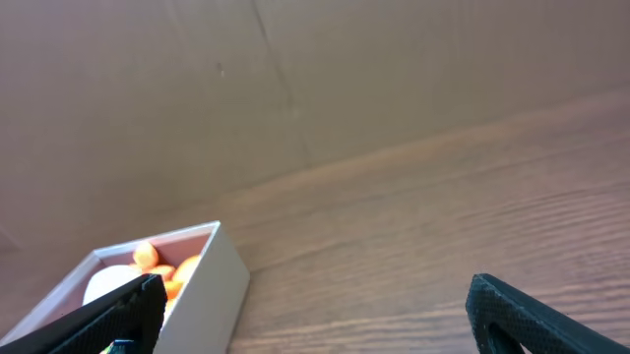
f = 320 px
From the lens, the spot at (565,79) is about 21.2 in away.
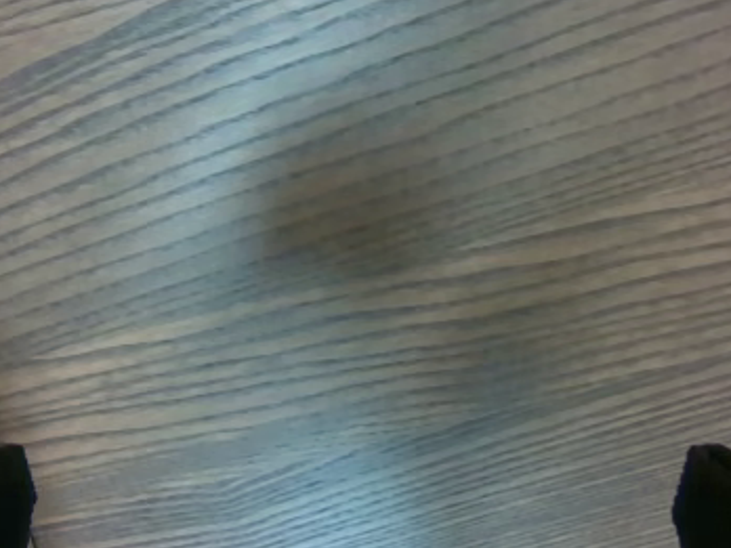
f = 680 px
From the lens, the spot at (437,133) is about 10.2 in away.
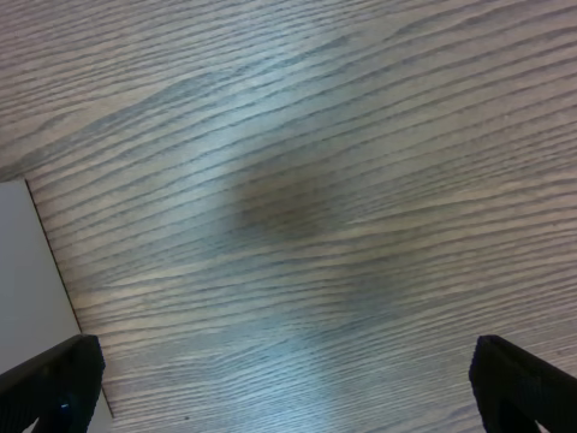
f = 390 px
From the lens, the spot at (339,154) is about 10.3 in away.
